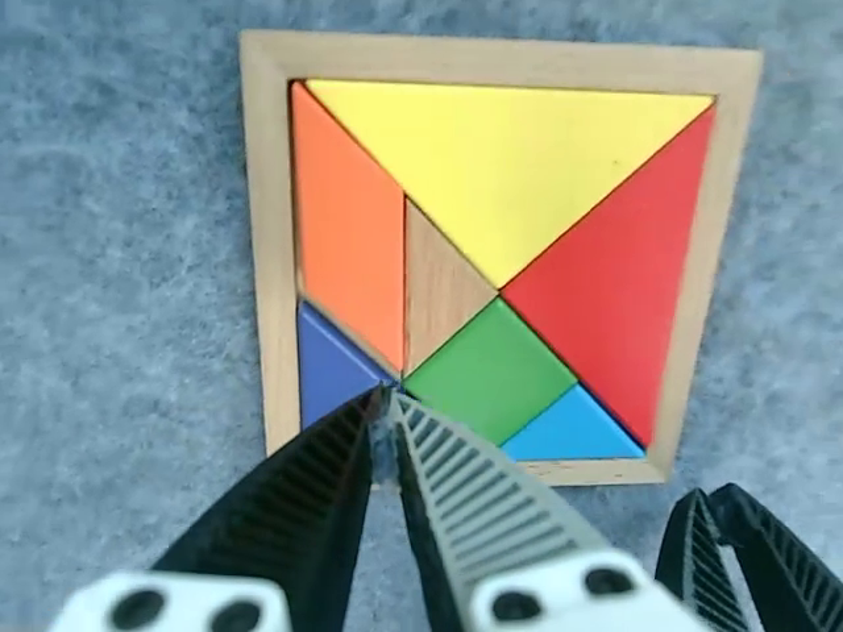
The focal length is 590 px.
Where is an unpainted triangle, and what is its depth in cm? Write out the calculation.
Pixel: (445, 290)
Edge pixels: (406, 286), (491, 286)
Size in pixels = 491 - 406 = 85 px
Actual size: about 2.3 cm
Distance from the camera = focal length * actual size / size in pixels = 590 * 2.3 / 85 = 16.0 cm
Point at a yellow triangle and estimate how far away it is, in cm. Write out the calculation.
Pixel: (505, 165)
Edge pixels: (501, 286), (509, 89)
Size in pixels = sqrt((509 - 501)^2 + (286 - 89)^2) = 197 px
Actual size: about 4.8 cm
Distance from the camera = focal length * actual size / size in pixels = 590 * 4.8 / 197 = 14.4 cm
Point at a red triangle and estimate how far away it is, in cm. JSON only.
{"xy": [598, 295], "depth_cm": 16.1}
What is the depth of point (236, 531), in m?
0.087
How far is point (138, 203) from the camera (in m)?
0.153
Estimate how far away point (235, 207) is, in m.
0.155
